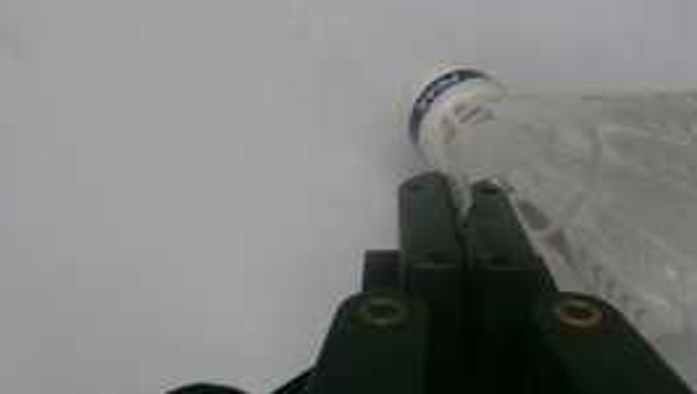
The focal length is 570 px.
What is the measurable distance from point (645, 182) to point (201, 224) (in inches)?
4.65

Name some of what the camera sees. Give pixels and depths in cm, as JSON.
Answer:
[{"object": "shuttlecock", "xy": [595, 179], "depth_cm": 12.0}]

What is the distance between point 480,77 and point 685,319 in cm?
7.4

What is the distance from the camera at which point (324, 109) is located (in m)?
0.173

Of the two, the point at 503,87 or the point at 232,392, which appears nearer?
the point at 232,392

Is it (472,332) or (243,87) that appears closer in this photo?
(472,332)

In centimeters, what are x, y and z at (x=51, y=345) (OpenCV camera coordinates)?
(-8.3, 4.2, 16.7)

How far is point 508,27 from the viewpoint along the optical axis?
0.166 metres

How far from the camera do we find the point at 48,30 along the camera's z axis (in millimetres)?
222

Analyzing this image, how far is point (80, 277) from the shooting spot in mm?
174

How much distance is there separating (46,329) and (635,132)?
0.165 meters

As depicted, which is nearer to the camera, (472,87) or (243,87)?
(472,87)

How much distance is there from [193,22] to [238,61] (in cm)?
2.7

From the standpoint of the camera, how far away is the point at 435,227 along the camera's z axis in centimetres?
9.0

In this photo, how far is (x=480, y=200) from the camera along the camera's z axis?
98mm

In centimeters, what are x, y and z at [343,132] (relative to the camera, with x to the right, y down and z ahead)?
(-0.1, -1.9, 16.8)

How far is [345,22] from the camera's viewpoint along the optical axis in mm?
184

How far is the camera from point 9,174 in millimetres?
199
